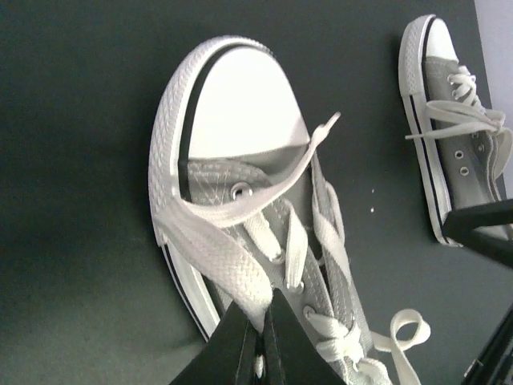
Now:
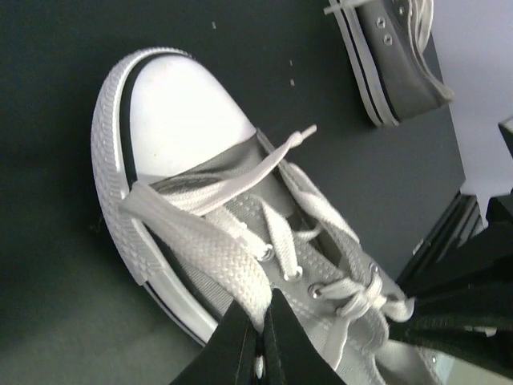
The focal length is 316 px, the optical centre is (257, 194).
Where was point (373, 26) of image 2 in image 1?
[450, 157]
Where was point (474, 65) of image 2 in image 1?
out of view
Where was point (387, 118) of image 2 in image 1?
[453, 240]
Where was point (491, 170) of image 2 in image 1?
out of view
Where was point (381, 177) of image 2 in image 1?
[439, 295]
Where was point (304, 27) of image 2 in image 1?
[387, 155]
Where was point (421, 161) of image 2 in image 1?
[478, 273]
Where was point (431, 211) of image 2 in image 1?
[485, 326]
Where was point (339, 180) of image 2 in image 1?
[402, 302]
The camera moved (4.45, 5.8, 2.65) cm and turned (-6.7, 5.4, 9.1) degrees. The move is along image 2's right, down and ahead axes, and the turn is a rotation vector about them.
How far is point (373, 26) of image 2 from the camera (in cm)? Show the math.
Match in image 1: (450, 157)
Lens distortion: small
Corrected for the turn = (450, 157) rotated by (6.7, -5.4, -9.1) degrees = (405, 95)
Disparity in y = 95 - 26 = 69 px
Pixels from centre = 95 - 194 = -99 px
Depth = (focal length * move down - pixels from centre * move ahead) / disparity = (316 * 5.8 - (-99) * 2.65) / 69 = (1832.8 - (-262.35)) / 69 = 2095.15 / 69 = 30.4 cm
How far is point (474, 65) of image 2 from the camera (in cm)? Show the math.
Match in image 1: out of view, so can't triangulate
Depth ≈ 58.5 cm
